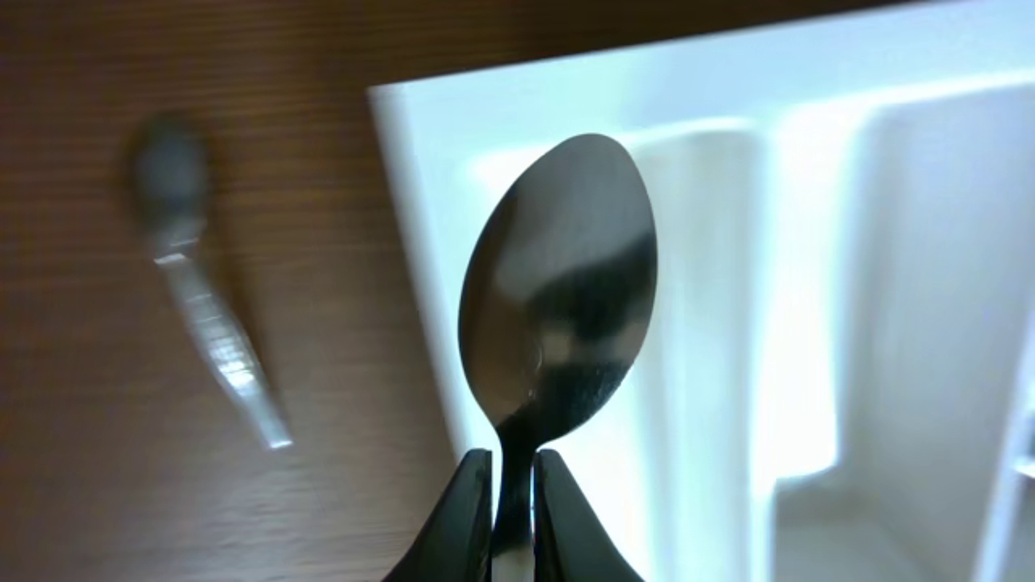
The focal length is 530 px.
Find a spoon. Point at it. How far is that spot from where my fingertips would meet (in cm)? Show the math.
Where the fingertips would meet: pixel (513, 478), depth: about 9.5 cm
Spoon: pixel (170, 167), depth: about 17.5 cm
Forward = object depth - fingertip depth = 17.5 - 9.5 = 8.0 cm
Right of the fingertips: about -11.7 cm
Down from the fingertips: about -7.6 cm
Distance = sqrt(forward^2 + right^2 + down^2) = sqrt(8.0^2 + (-11.7)^2 + (-7.6)^2) = 16.1 cm
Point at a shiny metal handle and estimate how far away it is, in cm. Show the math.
Position in the image: (214, 325)
Opposite edges: (178, 254), (275, 448)
Size in the image = sqrt((275 - 178)^2 + (448 - 254)^2) = 217 px
True size: about 8.6 cm
Depth = focal length * true size / size in the image = 530 * 8.6 / 217 = 21.0 cm
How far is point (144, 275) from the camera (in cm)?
19.0
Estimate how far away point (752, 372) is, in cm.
20.7
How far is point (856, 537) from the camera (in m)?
0.224
